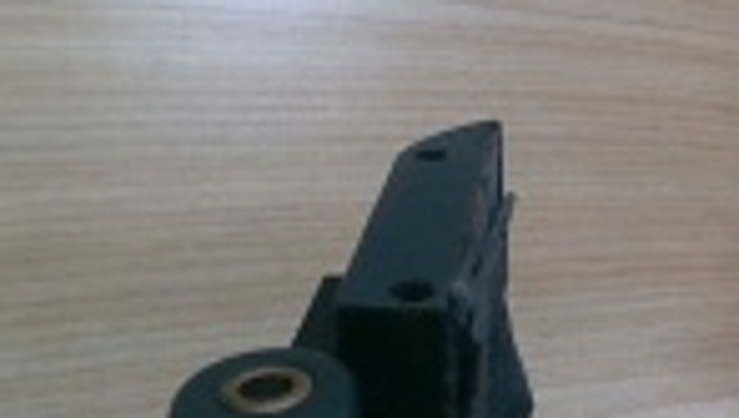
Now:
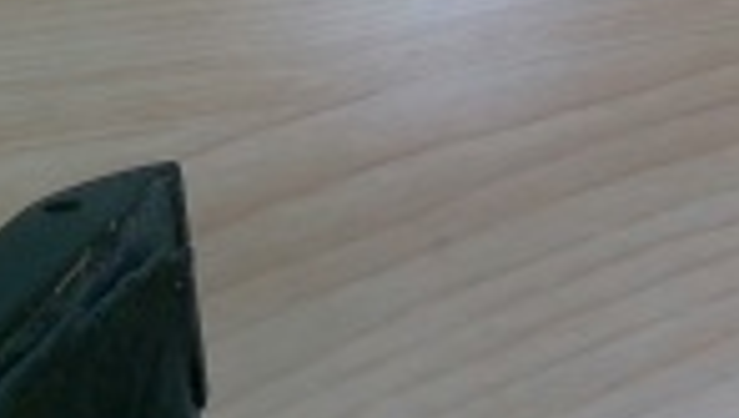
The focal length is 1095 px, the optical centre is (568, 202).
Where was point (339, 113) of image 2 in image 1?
out of view
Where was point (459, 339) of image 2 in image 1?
out of view
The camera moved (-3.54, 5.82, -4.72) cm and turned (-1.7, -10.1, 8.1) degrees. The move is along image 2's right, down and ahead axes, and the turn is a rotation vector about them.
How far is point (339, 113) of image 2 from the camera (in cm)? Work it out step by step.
In image 1: out of view, so can't triangulate
Depth by eye ≈ 16.4 cm
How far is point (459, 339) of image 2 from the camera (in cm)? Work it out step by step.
In image 1: out of view, so can't triangulate
Depth by eye ≈ 14.2 cm
